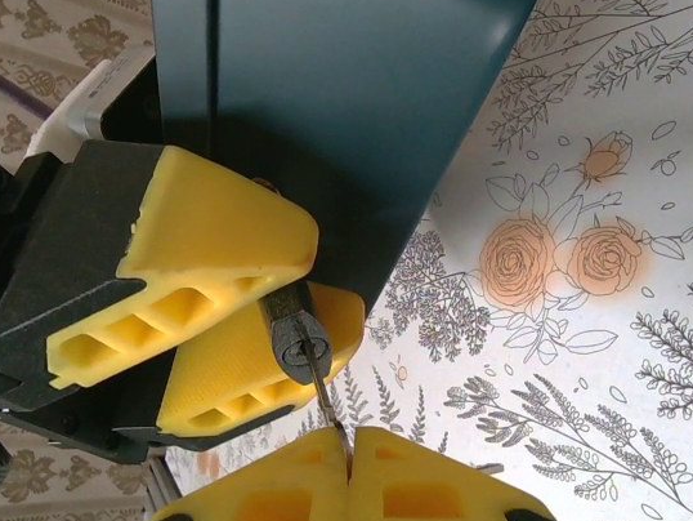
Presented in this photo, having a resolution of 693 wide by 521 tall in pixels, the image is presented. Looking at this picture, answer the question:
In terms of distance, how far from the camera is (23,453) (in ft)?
2.079

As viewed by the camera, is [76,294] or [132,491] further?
[132,491]

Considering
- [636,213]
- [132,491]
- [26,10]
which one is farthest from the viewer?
[132,491]

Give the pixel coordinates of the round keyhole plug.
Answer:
[296, 334]

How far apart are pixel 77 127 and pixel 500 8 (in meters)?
0.137

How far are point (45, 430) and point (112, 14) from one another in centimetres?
67.7

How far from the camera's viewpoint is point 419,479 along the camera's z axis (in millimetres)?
71

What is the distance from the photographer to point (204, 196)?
0.104m

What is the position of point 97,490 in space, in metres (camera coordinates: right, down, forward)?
(-0.343, 0.317, 0.681)

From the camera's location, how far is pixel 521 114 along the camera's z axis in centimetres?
23.0

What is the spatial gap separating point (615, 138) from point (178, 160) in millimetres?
162

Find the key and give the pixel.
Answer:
[326, 404]

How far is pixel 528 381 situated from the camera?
0.206 meters

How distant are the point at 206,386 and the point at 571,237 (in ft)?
0.488

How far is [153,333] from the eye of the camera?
0.108m

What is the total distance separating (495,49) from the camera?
83 millimetres

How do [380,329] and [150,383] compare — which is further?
[380,329]

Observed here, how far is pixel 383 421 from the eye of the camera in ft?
0.928

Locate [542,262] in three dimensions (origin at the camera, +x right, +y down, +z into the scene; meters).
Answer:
(0.081, 0.001, 0.209)
